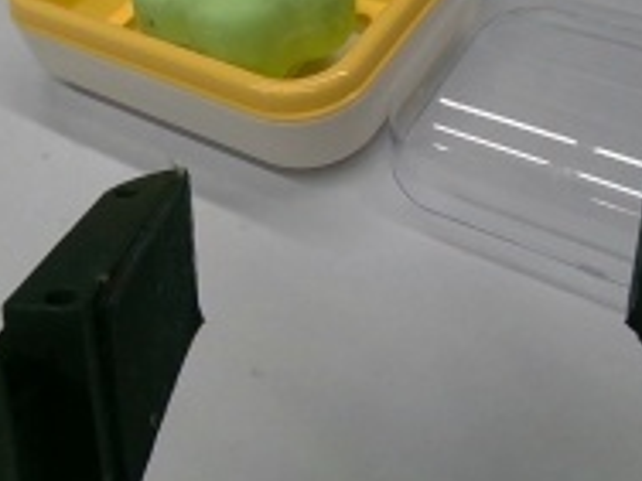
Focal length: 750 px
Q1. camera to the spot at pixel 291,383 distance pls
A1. About 0.180 m from the camera.

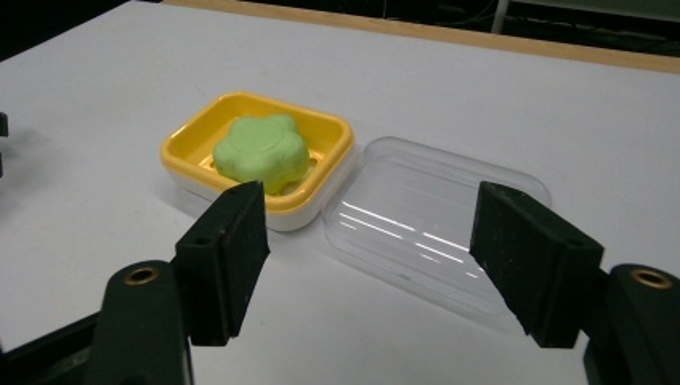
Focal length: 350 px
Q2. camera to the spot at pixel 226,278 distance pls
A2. About 0.071 m from the camera.

